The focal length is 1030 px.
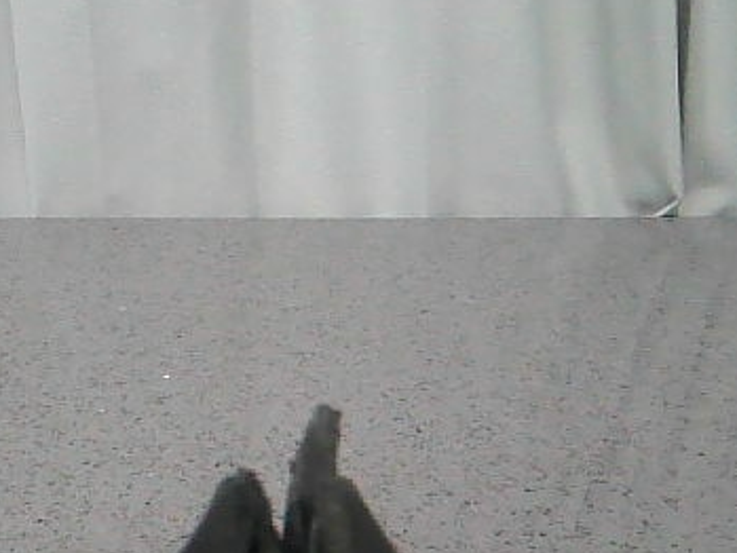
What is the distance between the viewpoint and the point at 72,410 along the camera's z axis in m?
0.554

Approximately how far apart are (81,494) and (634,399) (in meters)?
0.303

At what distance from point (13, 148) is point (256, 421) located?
15.42 inches

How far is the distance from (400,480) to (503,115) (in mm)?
413

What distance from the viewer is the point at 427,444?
53.3 cm

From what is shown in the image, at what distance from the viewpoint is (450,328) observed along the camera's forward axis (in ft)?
2.171

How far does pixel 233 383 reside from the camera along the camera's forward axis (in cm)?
58.7

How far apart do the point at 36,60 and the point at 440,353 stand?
1.300 feet

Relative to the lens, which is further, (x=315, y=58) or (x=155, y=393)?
(x=315, y=58)

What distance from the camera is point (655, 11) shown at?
79.3 centimetres

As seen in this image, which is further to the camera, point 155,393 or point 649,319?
point 649,319

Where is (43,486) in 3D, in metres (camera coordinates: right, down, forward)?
(-0.157, 0.101, 0.488)

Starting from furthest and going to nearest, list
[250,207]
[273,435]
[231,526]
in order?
[250,207], [273,435], [231,526]

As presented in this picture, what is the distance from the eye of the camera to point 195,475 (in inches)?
19.67

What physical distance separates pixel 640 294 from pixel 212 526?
2.129 ft

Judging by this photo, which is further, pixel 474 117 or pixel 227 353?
pixel 474 117

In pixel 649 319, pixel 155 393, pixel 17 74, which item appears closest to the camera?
pixel 155 393

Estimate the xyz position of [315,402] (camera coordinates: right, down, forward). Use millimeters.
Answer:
(-29, 70, 571)

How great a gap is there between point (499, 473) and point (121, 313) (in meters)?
0.289

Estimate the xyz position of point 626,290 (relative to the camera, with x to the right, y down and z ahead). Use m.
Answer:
(0.176, 0.010, 0.725)

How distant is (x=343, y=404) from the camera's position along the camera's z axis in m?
0.570

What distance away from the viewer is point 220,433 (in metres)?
0.536

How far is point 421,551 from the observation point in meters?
0.450
